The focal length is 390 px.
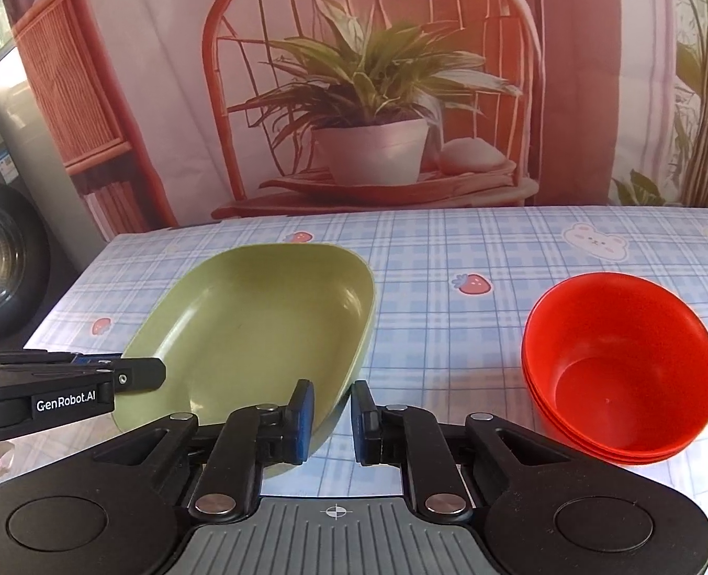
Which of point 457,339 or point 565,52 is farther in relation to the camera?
point 565,52

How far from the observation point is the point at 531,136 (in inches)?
17.15

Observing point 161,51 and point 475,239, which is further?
point 161,51

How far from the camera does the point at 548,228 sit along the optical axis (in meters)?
0.341

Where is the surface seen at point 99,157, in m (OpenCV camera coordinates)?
(-0.398, -0.210, 0.499)

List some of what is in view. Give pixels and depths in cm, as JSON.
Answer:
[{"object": "stacked red bowls", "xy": [622, 367], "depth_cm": 19.9}]

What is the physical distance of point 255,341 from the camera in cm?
20.3

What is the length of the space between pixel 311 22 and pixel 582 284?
0.385 meters

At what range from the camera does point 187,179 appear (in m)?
0.525

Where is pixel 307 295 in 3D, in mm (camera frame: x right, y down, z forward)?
(-25, 5, 210)

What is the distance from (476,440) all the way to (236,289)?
18.1 cm

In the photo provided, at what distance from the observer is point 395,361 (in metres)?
0.257

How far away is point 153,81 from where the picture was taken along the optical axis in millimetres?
422

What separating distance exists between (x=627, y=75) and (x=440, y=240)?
1.132ft

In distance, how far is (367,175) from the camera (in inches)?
19.30

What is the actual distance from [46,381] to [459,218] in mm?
363

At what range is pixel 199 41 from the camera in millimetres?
386
